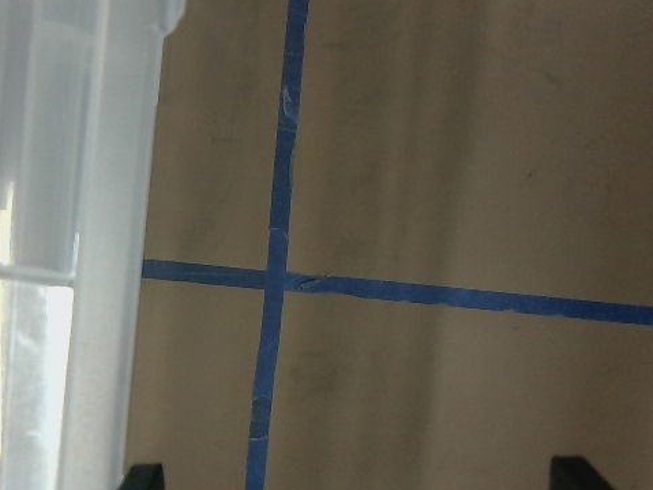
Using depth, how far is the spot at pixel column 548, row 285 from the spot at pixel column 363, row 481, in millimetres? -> 141 mm
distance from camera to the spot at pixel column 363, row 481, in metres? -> 0.336 m
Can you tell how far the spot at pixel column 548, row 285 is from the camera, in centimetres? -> 33.0 cm
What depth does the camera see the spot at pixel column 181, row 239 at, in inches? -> 12.6 in
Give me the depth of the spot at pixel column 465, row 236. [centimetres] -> 32.6 cm
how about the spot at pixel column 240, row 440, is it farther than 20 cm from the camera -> Yes
